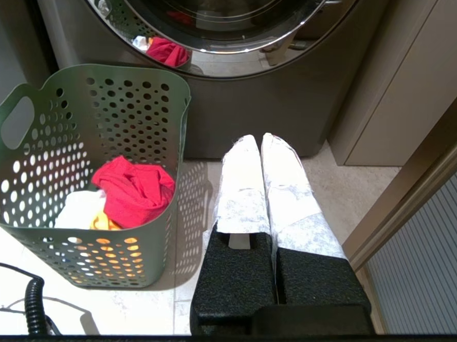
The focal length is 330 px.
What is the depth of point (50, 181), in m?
0.65
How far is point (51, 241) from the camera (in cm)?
47.7
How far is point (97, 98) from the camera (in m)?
0.73
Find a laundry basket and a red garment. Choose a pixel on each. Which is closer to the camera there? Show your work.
Laundry basket: pixel (110, 109), depth ≈ 75.3 cm
Red garment: pixel (165, 51), depth ≈ 66.6 cm
Comparison: 66.6 < 75.3
Closer: red garment
